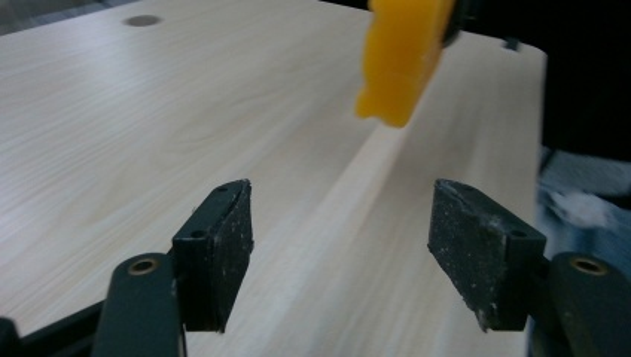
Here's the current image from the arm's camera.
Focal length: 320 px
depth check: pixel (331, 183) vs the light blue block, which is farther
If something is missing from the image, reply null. null
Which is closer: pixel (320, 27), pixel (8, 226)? pixel (8, 226)
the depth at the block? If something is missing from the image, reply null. 154 millimeters
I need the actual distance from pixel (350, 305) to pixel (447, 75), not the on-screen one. 338 millimeters
